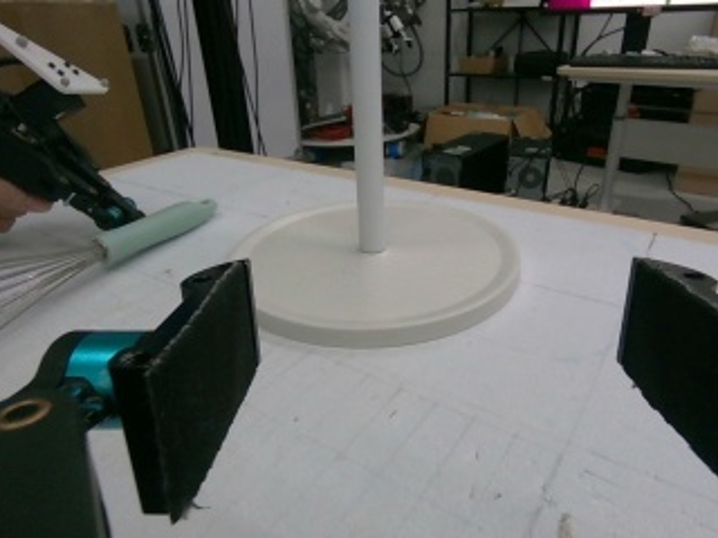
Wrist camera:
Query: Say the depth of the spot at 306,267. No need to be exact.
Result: 0.34 m
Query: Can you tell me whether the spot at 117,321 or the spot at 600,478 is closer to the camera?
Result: the spot at 600,478
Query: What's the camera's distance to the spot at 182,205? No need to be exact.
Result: 0.43 m
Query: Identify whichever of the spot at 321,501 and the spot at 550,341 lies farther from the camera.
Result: the spot at 550,341
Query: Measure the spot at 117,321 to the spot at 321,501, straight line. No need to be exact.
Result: 0.19 m
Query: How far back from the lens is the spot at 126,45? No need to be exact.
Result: 1.88 m
